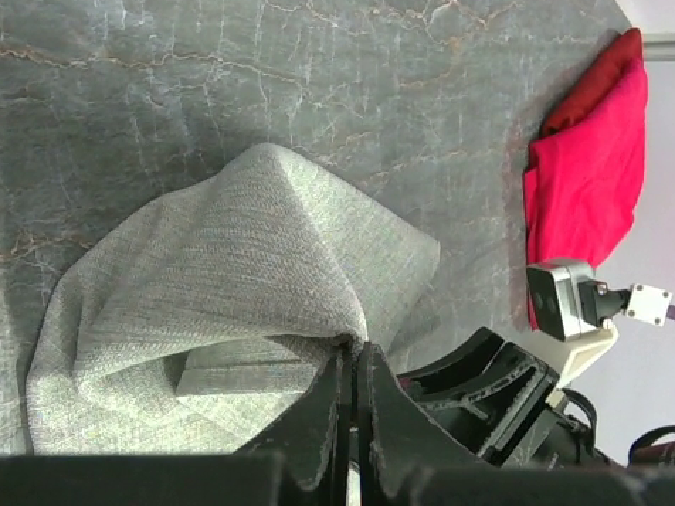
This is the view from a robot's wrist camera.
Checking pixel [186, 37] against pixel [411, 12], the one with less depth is pixel [186, 37].
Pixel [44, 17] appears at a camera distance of eighteen centimetres.
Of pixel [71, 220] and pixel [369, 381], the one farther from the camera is pixel [71, 220].
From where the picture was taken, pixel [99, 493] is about three centimetres away.
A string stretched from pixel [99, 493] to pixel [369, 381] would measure eight centimetres.
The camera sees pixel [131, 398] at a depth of twenty-two centimetres.
